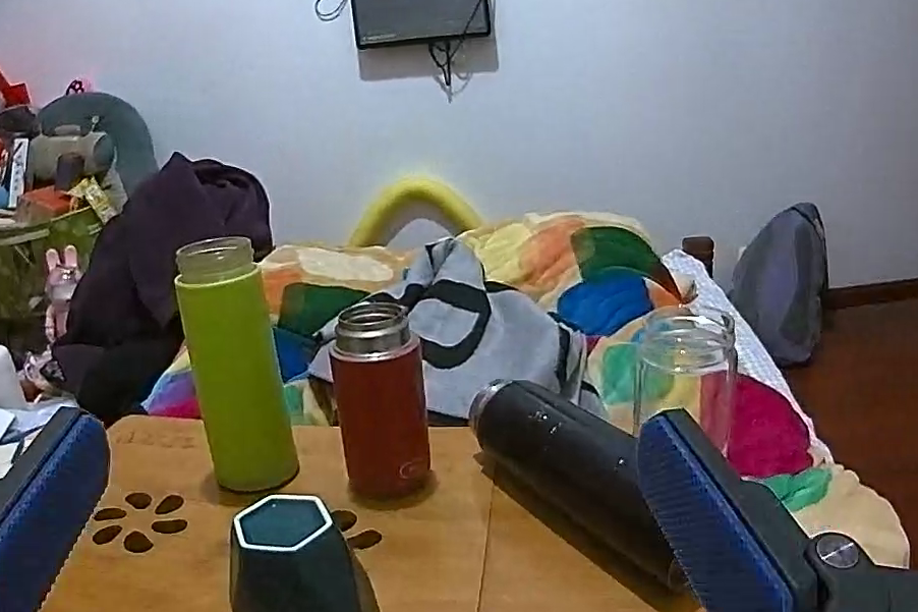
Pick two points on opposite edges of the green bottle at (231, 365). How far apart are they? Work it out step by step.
Physical size ≈ 6.0 cm
Opposite edges: (192, 374), (276, 356)
Size in pixels = √((276 − 192)² + (374 − 356)²) = 86 px
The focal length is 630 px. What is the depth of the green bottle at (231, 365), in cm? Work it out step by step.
Depth = focal length × physical size / size in pixels = 630 × 6.0 / 86 = 44.0 cm
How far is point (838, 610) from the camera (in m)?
0.052
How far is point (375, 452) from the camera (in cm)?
40.0
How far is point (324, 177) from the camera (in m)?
2.005
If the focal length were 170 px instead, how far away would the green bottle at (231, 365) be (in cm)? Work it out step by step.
Depth = focal length × physical size / size in pixels = 170 × 6.0 / 86 = 11.9 cm
